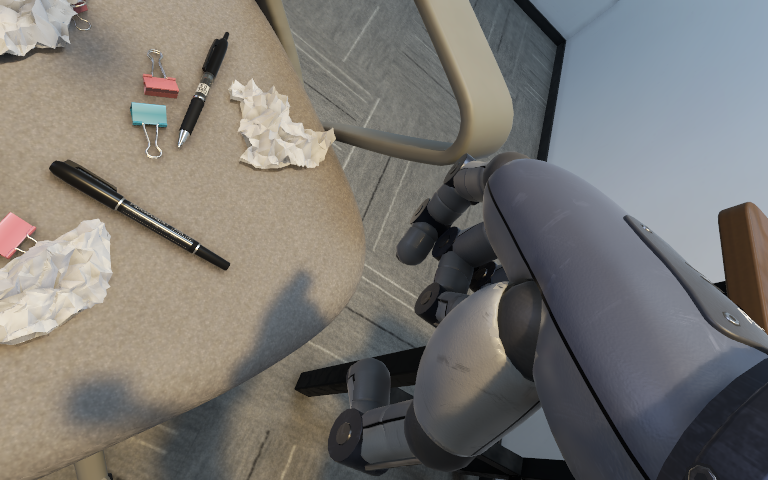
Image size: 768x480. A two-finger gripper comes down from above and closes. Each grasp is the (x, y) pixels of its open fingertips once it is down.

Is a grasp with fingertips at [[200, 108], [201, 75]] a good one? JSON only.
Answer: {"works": false, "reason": "too_narrow"}

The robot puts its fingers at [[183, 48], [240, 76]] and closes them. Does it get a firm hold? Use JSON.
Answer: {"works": true}

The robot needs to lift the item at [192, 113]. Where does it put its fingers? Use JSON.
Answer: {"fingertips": [[186, 78], [220, 96]]}

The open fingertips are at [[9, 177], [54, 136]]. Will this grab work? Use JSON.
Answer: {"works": false, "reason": "misses"}

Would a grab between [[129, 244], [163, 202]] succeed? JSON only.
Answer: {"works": true}

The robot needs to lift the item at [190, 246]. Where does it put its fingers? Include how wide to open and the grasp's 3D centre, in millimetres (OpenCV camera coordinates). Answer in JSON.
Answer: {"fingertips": [[132, 238], [157, 206]], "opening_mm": 32, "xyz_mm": [-181, -14, 342]}

